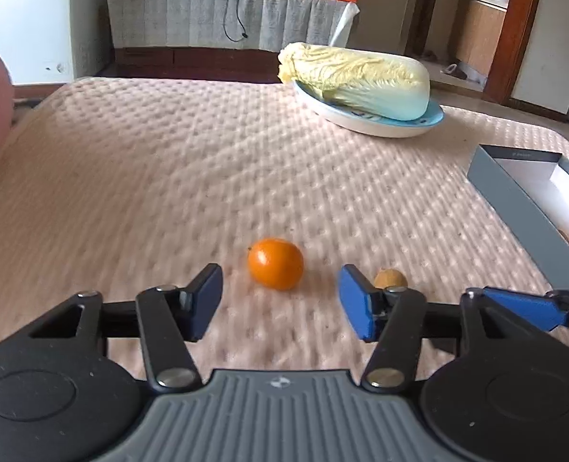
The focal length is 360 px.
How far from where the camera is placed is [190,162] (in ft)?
1.01

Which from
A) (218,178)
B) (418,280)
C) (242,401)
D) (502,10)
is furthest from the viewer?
(502,10)

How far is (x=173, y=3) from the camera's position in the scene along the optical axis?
134.7 cm

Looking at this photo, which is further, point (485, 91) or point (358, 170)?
point (485, 91)

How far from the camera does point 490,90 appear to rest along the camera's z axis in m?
2.34

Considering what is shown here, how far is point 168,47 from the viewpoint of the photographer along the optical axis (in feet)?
4.91

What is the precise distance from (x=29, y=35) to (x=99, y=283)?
1682 millimetres

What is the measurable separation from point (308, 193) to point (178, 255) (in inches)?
4.93

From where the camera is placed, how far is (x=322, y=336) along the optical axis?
0.653 feet

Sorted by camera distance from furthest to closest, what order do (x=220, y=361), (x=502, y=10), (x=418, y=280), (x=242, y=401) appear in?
(x=502, y=10), (x=418, y=280), (x=220, y=361), (x=242, y=401)

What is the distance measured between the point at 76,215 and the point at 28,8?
1599 millimetres

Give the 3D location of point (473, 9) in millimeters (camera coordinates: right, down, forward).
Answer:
(1798, -2006, 2490)

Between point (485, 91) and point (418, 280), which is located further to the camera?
point (485, 91)

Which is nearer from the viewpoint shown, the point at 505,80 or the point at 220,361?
the point at 220,361

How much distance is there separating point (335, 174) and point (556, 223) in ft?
0.86

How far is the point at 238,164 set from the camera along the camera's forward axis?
1.045 feet

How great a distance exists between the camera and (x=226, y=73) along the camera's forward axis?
159.9 cm

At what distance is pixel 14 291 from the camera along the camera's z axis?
6.98 inches

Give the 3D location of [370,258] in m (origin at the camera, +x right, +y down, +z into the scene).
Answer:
(0.062, 0.020, 0.251)

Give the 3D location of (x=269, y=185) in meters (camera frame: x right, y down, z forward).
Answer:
(-0.012, -0.039, 0.301)

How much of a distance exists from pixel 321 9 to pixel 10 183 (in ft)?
5.20

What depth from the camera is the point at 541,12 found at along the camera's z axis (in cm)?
171.3

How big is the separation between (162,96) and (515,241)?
43.4 cm
